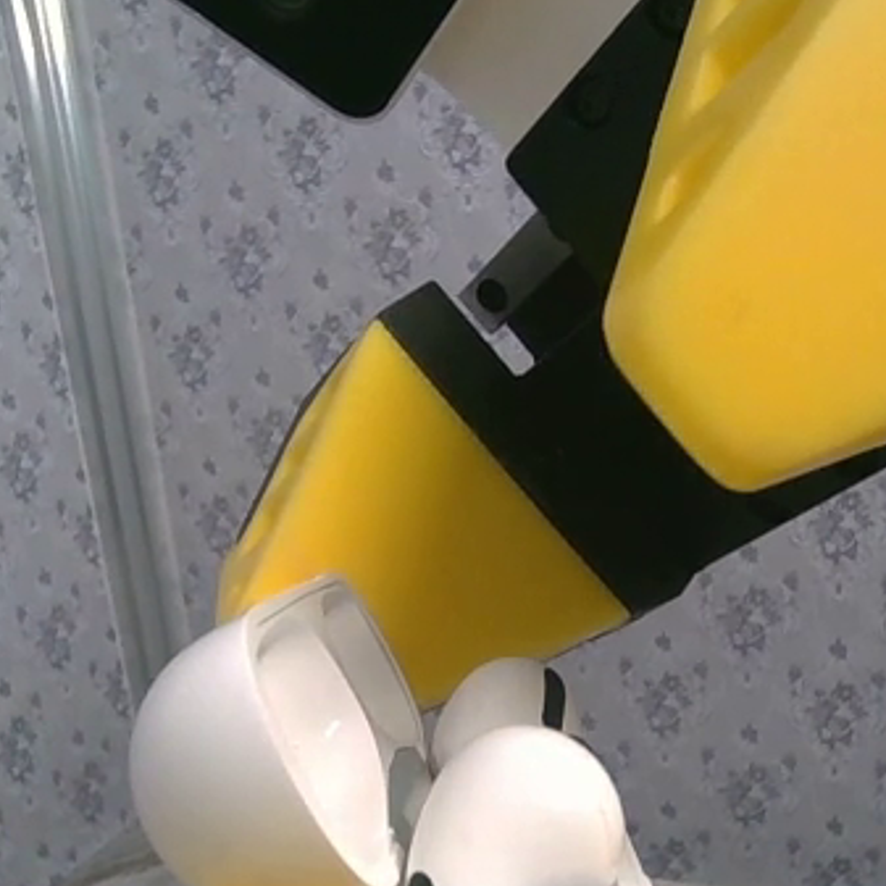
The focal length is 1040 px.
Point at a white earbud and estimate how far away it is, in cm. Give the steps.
Pixel: (516, 845)
Endpoints: (415, 832), (623, 843)
Span in the image = sqrt((623 - 415)^2 + (843 - 832)^2) = 208 px
Physical span: about 1.4 cm
Distance = focal length * physical span / span in the image = 1040 * 1.4 / 208 = 7.0 cm
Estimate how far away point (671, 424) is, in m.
0.068
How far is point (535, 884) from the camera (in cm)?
6.7
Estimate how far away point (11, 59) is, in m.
0.718
